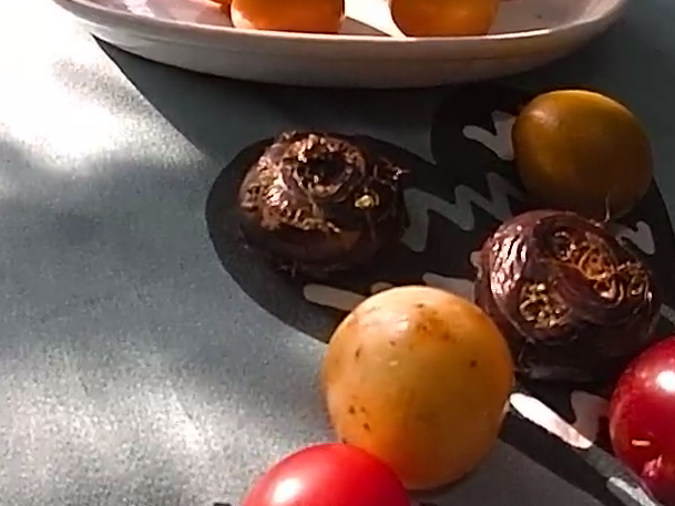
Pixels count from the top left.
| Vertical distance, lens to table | 13 cm. |
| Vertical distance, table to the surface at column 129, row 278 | 0 cm. |
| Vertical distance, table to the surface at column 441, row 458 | 2 cm. |
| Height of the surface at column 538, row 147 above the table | 2 cm. |
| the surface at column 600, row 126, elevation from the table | 3 cm. |
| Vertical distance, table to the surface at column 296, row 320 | 0 cm. |
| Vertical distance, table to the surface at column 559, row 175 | 2 cm. |
